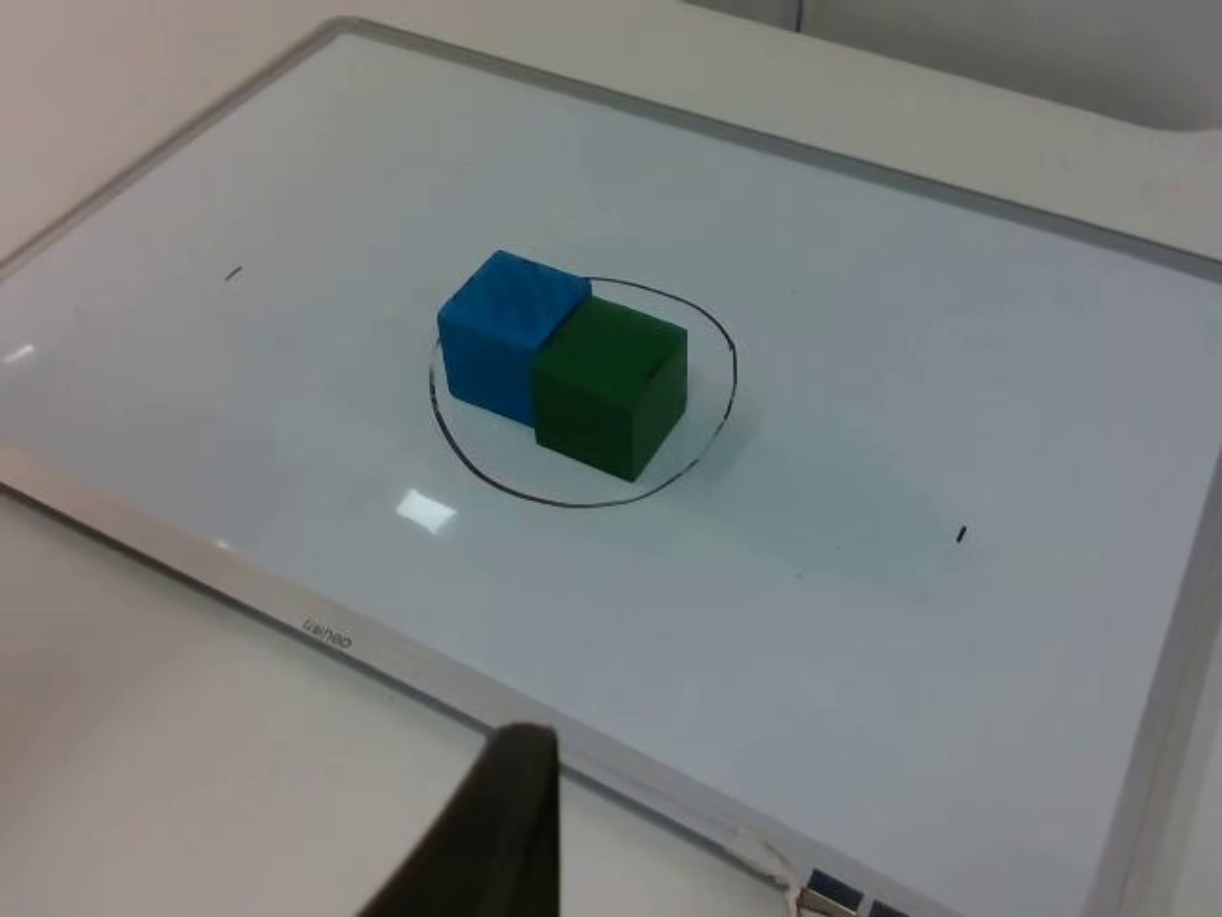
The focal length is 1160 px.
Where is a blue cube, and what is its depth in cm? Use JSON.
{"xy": [505, 325], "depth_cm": 48.6}
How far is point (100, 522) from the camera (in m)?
0.49
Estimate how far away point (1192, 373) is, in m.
0.54
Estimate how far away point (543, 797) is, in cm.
9.8
